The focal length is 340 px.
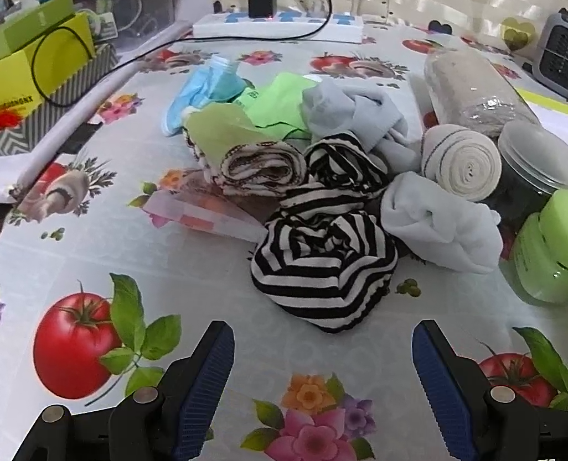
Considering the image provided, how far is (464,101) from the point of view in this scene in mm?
221

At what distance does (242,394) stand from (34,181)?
0.282 metres

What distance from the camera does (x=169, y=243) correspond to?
207 millimetres

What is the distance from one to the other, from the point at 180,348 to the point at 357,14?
59.8cm

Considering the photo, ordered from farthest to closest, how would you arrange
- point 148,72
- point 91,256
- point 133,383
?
point 148,72, point 91,256, point 133,383

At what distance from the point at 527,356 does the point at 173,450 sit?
0.183 m

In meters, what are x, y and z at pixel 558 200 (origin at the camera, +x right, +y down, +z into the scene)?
(0.148, -0.018, 0.141)

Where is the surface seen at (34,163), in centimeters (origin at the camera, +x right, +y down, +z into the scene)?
(-26.2, -7.0, 28.1)

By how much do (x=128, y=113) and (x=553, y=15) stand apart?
2.001 feet

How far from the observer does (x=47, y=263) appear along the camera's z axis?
0.652ft

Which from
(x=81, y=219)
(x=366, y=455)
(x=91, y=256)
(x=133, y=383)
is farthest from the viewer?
(x=81, y=219)

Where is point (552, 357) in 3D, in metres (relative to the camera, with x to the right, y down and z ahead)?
(0.154, 0.075, 0.143)

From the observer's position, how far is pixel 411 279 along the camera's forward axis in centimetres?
18.4

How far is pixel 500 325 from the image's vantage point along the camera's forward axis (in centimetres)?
16.1

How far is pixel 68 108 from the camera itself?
0.348 metres

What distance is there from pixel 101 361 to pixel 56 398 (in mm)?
38

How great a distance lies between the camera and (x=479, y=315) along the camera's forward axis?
0.166 metres

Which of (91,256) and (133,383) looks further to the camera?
(91,256)

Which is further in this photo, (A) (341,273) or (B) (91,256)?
(B) (91,256)

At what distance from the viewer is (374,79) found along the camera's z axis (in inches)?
13.61

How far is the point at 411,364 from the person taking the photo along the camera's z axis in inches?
6.00

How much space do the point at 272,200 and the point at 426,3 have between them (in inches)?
20.50
